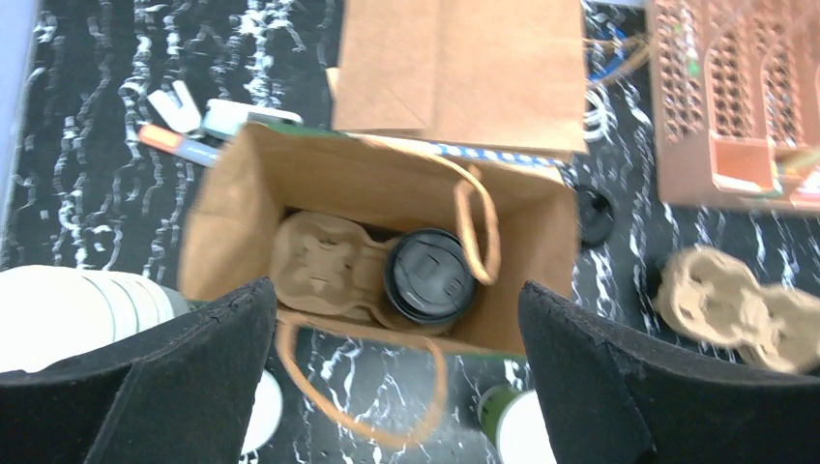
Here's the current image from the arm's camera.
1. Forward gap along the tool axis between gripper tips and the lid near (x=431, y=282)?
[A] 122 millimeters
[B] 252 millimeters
A
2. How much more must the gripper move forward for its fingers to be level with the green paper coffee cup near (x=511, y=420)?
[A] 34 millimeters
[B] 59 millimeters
A
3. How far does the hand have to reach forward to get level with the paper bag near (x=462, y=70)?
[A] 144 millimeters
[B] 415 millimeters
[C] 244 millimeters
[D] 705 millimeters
B
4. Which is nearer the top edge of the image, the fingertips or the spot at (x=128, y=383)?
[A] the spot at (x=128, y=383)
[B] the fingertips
B
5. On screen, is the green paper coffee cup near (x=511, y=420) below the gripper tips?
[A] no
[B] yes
B
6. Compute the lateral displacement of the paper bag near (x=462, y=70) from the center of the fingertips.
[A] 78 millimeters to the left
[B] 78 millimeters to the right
B
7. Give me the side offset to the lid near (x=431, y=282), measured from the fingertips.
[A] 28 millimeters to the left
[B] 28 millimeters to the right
B
